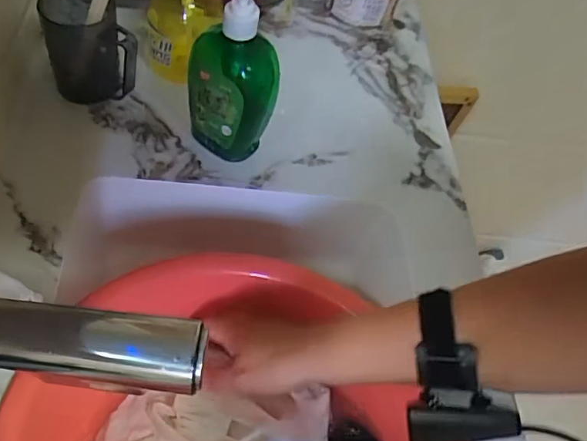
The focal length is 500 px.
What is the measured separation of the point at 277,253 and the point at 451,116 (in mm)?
513

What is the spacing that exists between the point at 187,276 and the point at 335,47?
1.304 ft

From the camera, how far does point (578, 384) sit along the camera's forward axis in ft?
1.082

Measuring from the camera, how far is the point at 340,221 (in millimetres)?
575

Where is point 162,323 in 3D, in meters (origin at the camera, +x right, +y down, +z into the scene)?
(-0.056, 0.044, 0.204)

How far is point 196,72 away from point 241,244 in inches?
7.69

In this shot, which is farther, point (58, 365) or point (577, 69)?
point (577, 69)

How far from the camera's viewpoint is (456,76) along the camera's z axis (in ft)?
2.954

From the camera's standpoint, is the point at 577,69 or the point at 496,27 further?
the point at 577,69

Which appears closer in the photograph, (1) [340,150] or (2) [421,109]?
(1) [340,150]

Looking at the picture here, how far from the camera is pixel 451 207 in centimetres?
58.0

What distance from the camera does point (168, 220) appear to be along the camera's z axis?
54.6 cm

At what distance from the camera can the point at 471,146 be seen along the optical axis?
1.027 m

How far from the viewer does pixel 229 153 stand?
1.776ft

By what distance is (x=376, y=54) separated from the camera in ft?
2.312

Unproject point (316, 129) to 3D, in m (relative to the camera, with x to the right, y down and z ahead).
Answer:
(0.021, -0.102, 0.601)

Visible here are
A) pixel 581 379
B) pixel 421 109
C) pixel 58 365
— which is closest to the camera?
pixel 58 365

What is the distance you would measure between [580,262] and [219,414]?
0.297 m

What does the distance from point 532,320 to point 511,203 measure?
2.832 ft

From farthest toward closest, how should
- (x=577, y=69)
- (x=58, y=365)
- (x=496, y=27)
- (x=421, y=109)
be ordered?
(x=577, y=69), (x=496, y=27), (x=421, y=109), (x=58, y=365)

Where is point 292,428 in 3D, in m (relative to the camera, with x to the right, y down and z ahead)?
(-0.003, 0.190, 0.453)

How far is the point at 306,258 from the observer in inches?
23.53

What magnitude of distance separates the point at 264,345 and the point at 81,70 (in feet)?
1.180
